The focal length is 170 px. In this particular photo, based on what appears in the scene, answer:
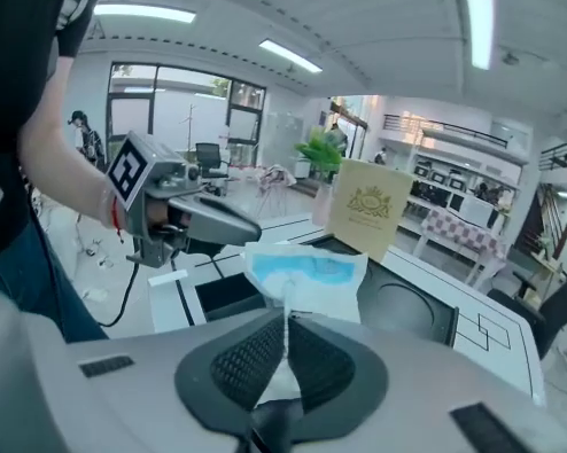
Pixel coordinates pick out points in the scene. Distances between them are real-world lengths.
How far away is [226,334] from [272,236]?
0.391m

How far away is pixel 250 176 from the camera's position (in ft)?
12.618

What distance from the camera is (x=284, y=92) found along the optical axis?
3930mm

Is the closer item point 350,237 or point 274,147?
point 350,237

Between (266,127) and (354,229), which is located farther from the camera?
(266,127)

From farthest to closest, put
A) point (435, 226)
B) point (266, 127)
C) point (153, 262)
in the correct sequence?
point (266, 127), point (435, 226), point (153, 262)

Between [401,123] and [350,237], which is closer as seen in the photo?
[350,237]

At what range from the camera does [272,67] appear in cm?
312.7

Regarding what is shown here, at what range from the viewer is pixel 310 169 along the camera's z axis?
5.014 meters

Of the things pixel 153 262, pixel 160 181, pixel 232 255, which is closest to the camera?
pixel 160 181

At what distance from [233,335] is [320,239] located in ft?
0.832

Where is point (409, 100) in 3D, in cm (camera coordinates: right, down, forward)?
(383.2, -381.4, 381.3)

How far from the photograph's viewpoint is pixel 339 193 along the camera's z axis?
0.382 m

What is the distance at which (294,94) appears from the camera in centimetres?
409.5

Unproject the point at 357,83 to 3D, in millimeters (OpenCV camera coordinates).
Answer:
(1586, -3057, 2862)

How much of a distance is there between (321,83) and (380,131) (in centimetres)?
264.8

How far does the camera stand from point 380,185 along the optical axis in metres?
0.337

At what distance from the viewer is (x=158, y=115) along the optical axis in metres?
2.761

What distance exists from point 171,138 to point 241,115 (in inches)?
72.09

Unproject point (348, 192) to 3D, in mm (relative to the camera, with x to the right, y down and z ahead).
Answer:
(146, -77, 371)

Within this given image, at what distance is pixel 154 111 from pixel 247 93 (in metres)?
2.273

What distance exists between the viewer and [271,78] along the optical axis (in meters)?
3.511

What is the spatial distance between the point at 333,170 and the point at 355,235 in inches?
7.86
